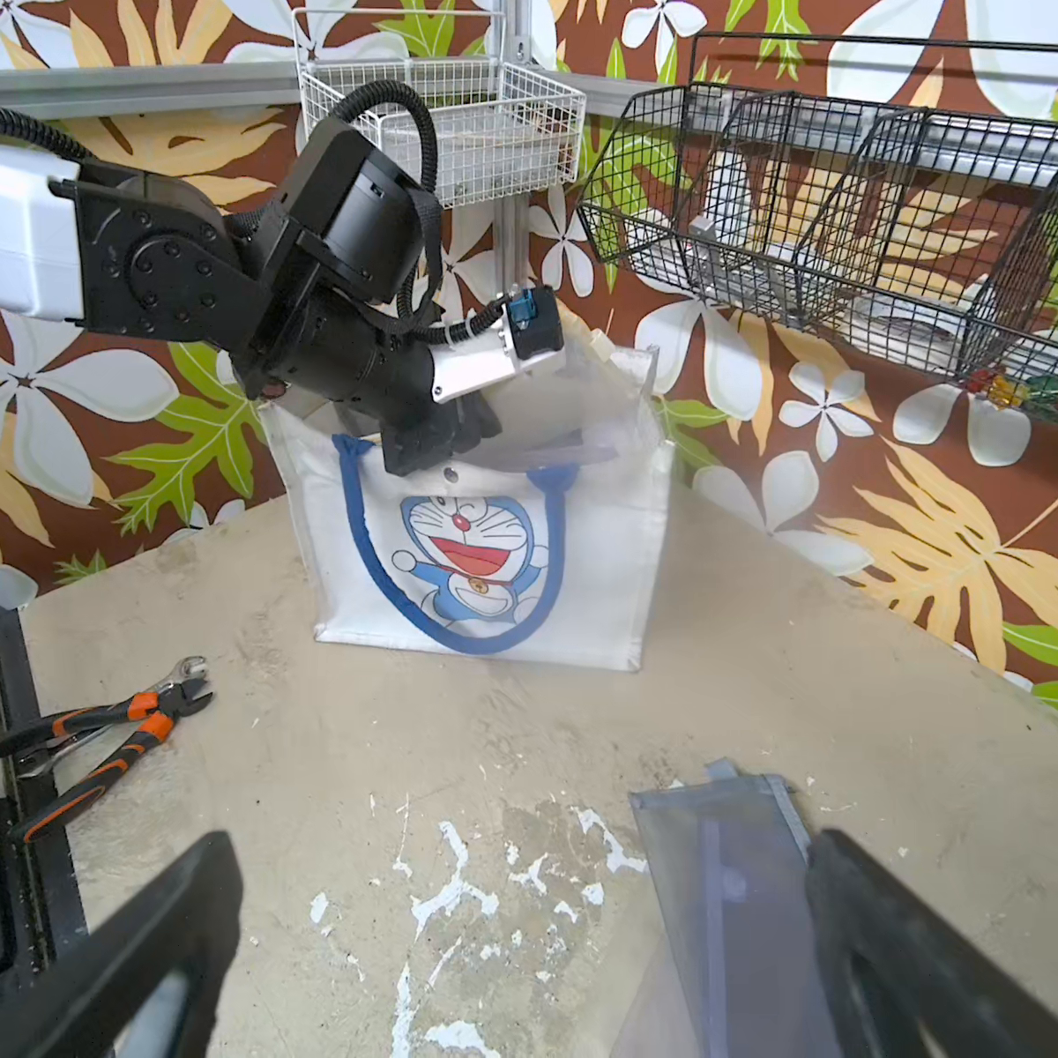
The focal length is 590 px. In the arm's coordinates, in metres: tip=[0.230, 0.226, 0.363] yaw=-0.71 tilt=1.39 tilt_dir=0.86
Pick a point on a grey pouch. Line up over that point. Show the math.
Grey pouch: pixel (712, 871)
Where the gripper would land: below the picture
Error right in the picture ~ 0.141 m
Error up in the picture ~ 0.158 m
Picture right, in the arm's axes = (cos(yaw), sin(yaw)) = (cos(-0.71), sin(-0.71)) = (0.758, -0.652)
Picture up, in the arm's axes = (-sin(yaw), cos(yaw)) = (0.652, 0.758)
Move = error right * picture right + error up * picture up = 0.141 * (0.758, -0.652) + 0.158 * (0.652, 0.758) = (0.210, 0.028) m
Goal = tip + move = (0.230, 0.226) + (0.210, 0.028) = (0.440, 0.254) m
Distance to move = sqrt(0.210**2 + 0.028**2) = 0.212 m
Lined up already (within 0.02 m)? 0.212 >= 0.02, so no
